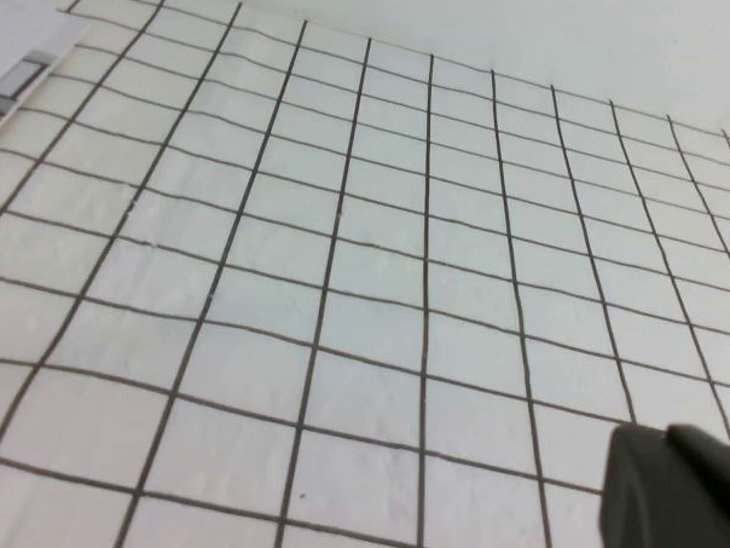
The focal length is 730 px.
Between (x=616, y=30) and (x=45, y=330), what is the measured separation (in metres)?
0.446

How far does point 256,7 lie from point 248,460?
0.370 metres

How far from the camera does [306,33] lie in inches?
20.41

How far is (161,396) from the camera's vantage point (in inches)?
10.69

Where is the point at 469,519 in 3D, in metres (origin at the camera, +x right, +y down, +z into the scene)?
(0.038, 0.089, 0.267)

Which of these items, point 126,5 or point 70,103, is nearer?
point 70,103

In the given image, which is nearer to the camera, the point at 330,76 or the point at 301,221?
the point at 301,221

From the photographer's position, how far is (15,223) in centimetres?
31.7

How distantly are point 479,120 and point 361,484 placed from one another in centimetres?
29.9

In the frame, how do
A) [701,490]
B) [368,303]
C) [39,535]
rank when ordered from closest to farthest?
[701,490] → [39,535] → [368,303]

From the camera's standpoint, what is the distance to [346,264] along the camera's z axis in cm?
35.1

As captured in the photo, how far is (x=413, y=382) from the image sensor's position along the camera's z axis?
12.10 inches

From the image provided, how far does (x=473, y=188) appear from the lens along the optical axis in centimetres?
43.0

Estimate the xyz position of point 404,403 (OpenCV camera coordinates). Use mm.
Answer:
(16, 53, 298)

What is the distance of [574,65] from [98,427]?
44.4cm

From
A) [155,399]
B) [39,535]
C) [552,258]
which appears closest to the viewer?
[39,535]

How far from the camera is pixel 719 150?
554 mm

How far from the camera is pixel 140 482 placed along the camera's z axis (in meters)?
0.246

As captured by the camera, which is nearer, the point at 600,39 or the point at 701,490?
the point at 701,490

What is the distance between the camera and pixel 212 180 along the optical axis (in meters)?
0.373

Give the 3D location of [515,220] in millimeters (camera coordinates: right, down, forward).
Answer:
(85, -30, 416)

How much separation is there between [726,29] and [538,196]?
225mm

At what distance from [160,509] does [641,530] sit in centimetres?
18.4
